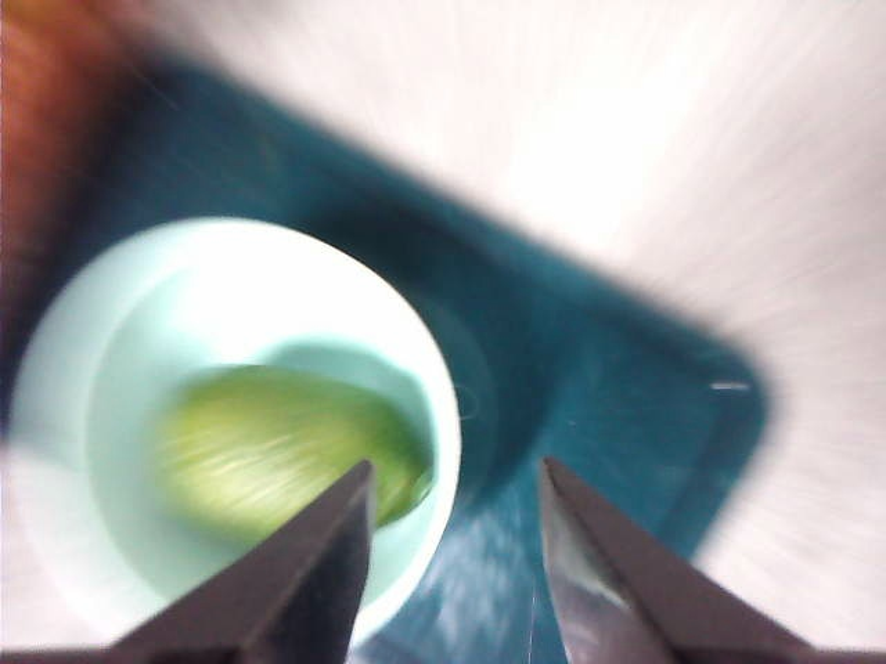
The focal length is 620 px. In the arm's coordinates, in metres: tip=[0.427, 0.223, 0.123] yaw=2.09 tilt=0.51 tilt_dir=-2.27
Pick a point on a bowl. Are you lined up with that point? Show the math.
Bowl: pixel (83, 417)
Spot straight below the gripper: (506, 443)
Gap right in the image: about -0.120 m
Gap up in the image: about 0.009 m
Image right, in the arm's axes = (cos(yaw), sin(yaw)) = (cos(2.09), sin(2.09)) = (-0.496, 0.868)
Image up, in the arm's axes = (-sin(yaw), cos(yaw)) = (-0.868, -0.496)
Move = gap right * image right + gap up * image up = -0.120 * (-0.496, 0.868) + 0.009 * (-0.868, -0.496) = (0.052, -0.109) m
New position = tip + move = (0.427, 0.223) + (0.052, -0.109) = (0.479, 0.114) m
Length of the move = sqrt(0.052^2 + (-0.109)^2) = 0.121 m
Lined up (within 0.02 m)? 0.121 >= 0.02, so no
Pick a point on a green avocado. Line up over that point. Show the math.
Green avocado: pixel (276, 443)
Spot straight below the gripper: (506, 443)
Gap right in the image: about -0.059 m
Gap up in the image: about 0.003 m
Image right, in the arm's axes = (cos(yaw), sin(yaw)) = (cos(2.09), sin(2.09)) = (-0.496, 0.868)
Image up, in the arm's axes = (-sin(yaw), cos(yaw)) = (-0.868, -0.496)
Move = gap right * image right + gap up * image up = -0.059 * (-0.496, 0.868) + 0.003 * (-0.868, -0.496) = (0.027, -0.053) m
New position = tip + move = (0.427, 0.223) + (0.027, -0.053) = (0.454, 0.170) m
Length of the move = sqrt(0.027^2 + (-0.053)^2) = 0.059 m
Lined up before moving (within 0.02 m)? 0.059 >= 0.02, so no
